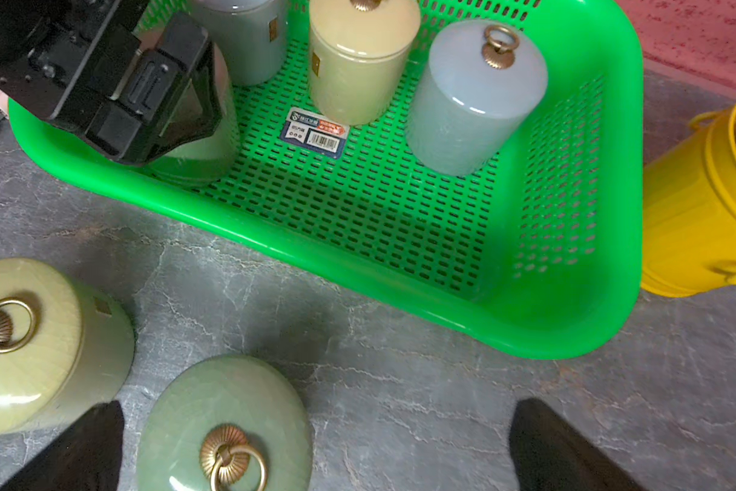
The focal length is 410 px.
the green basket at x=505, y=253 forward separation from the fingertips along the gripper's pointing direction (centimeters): 19.6
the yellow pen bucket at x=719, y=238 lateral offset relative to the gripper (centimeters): right: 24.3
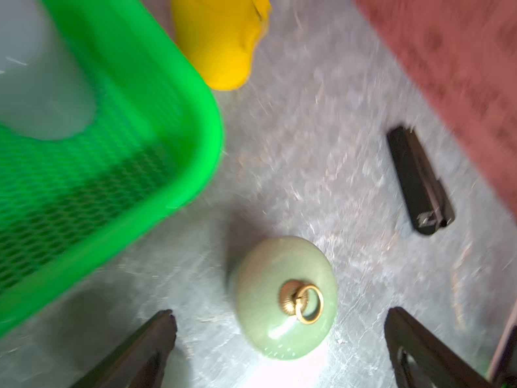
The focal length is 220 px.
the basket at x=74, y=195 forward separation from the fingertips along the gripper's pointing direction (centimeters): 12.0
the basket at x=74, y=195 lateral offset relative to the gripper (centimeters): left: 19.0
